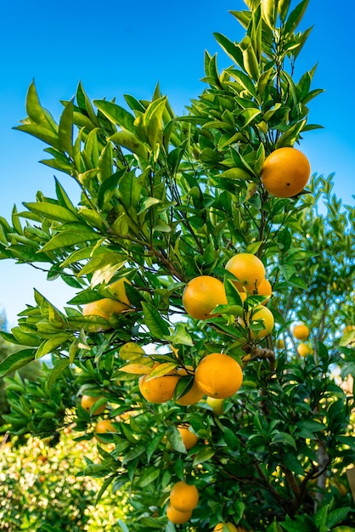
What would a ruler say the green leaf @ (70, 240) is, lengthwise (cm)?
The object referred to as the green leaf @ (70, 240) is roughly 7.7cm long.
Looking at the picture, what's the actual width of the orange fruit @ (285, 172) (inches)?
The span of the orange fruit @ (285, 172) from edge to edge is 2.9in.
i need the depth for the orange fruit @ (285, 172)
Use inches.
Along the camera's viewing axis, the orange fruit @ (285, 172) is 34.2in out.
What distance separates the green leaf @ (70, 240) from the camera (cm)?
The estimated depth of the green leaf @ (70, 240) from the camera is 77.4cm.
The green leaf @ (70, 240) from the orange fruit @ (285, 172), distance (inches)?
In the real scene, the green leaf @ (70, 240) and the orange fruit @ (285, 172) are separated by 13.3in, point to point.
